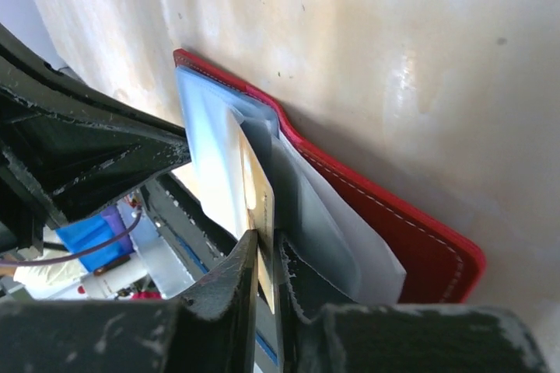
L/R offset to the red cover at x=443, y=260 (mm):
right by 47
the red cover at x=443, y=260 camera range (mm):
87
